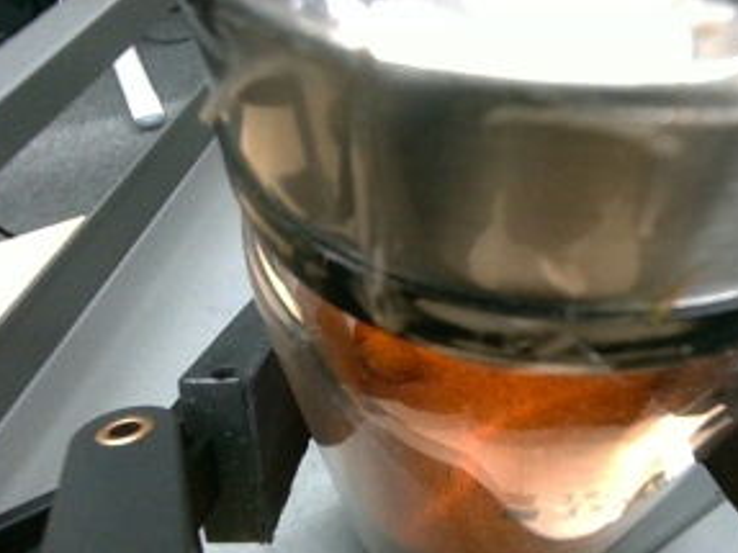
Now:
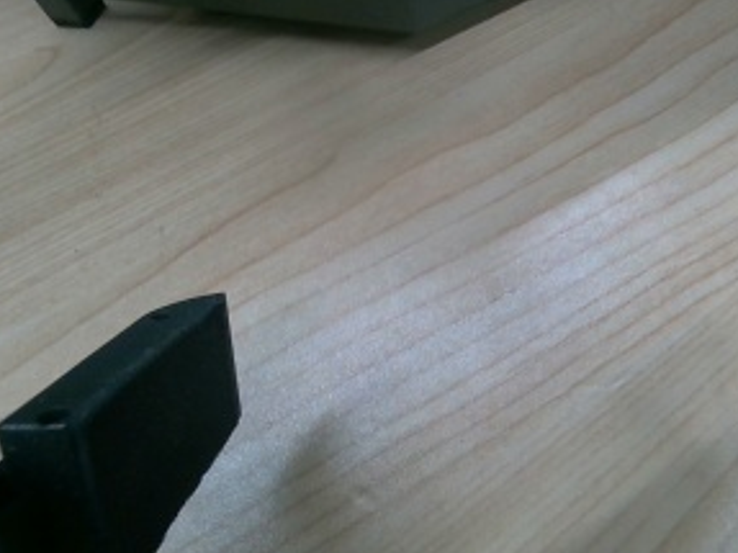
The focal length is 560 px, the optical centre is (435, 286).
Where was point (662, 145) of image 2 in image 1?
out of view
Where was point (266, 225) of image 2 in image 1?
out of view
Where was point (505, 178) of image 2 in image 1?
out of view
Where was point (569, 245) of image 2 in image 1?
out of view
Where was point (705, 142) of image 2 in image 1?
out of view
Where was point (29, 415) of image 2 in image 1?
on the gripper
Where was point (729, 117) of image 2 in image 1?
out of view
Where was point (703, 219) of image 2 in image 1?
out of view
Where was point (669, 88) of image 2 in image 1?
out of view
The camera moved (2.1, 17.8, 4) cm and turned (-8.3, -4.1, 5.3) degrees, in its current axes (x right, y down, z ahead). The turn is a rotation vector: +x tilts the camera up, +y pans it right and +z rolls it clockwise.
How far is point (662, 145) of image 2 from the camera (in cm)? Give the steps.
In image 1: out of view, so can't triangulate
Depth by eye ≈ 19.2 cm
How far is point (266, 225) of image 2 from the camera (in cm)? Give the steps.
In image 1: out of view, so can't triangulate
Depth by eye ≈ 18.3 cm
